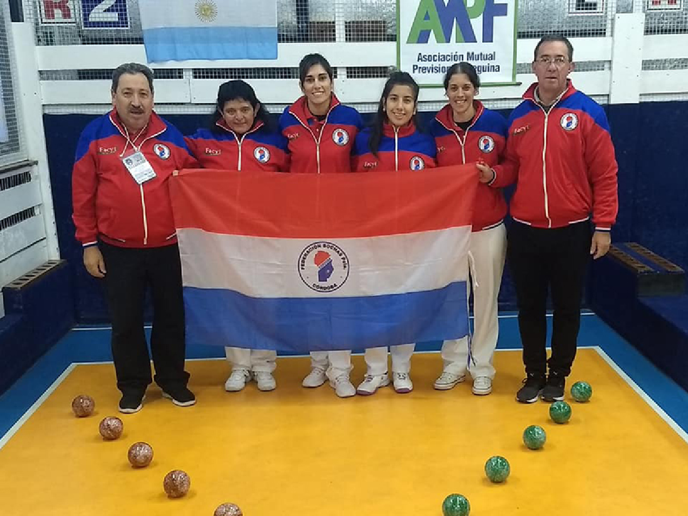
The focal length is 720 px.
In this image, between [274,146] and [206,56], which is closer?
[274,146]

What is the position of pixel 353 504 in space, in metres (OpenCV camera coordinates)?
(0.04, 0.96, 2.82)

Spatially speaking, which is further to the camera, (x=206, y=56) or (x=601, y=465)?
(x=206, y=56)

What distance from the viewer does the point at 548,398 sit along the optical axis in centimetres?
369

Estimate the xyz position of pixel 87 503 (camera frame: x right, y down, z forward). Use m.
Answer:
(-1.02, 0.98, 2.88)

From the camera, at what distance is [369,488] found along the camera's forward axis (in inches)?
116

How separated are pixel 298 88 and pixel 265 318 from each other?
6.09ft

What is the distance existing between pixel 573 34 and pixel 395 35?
123 cm

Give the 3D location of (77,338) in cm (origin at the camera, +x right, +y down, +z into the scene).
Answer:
(-183, 55, 497)

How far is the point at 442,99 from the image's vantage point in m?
4.98

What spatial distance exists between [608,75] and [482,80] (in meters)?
0.90

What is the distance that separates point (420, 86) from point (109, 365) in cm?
272

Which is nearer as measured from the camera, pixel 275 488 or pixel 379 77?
pixel 275 488

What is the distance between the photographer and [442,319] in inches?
149

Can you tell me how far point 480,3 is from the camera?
479 cm

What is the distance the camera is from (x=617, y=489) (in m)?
2.88

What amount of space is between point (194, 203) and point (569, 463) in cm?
213

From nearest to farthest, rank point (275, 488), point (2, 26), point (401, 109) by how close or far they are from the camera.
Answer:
1. point (275, 488)
2. point (401, 109)
3. point (2, 26)

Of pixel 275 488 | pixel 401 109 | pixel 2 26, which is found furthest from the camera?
pixel 2 26

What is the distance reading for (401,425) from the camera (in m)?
3.50

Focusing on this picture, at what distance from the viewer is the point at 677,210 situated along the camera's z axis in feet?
17.1

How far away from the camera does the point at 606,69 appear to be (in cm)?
502

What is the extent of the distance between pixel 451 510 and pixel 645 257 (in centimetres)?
280
